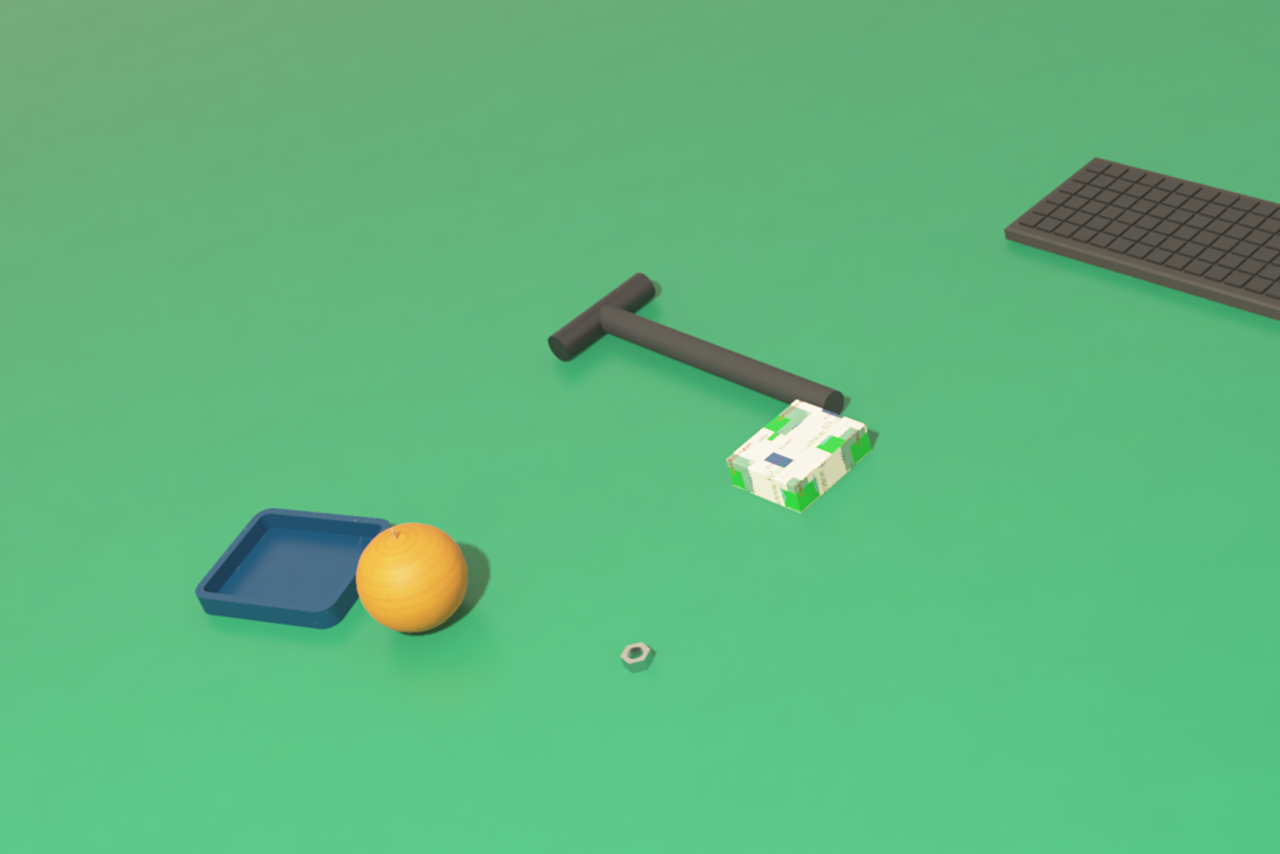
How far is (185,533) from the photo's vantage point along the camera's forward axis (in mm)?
1732

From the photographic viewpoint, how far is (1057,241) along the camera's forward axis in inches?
68.13

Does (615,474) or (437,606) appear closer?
(437,606)

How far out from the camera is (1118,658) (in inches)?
52.83

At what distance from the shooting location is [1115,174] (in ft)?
5.86

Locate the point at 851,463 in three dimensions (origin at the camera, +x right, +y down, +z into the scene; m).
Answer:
(0.164, 0.028, 1.572)

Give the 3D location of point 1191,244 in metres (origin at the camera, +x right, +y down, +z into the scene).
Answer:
(0.456, -0.151, 1.672)

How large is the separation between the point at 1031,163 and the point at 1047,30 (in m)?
0.26

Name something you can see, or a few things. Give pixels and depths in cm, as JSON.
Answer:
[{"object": "nut", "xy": [635, 653], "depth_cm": 145.9}, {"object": "box", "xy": [799, 455], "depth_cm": 155.9}]

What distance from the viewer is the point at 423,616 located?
1509 mm

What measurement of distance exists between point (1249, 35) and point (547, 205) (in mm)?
705

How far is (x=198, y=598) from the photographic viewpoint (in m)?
1.63

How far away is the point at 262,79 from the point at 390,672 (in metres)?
1.17

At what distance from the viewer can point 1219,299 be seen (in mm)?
1622

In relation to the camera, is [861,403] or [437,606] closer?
[437,606]

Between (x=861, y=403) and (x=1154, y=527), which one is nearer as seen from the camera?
(x=1154, y=527)

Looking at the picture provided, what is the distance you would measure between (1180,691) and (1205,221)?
533 millimetres

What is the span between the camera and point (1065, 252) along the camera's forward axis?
1.73 meters
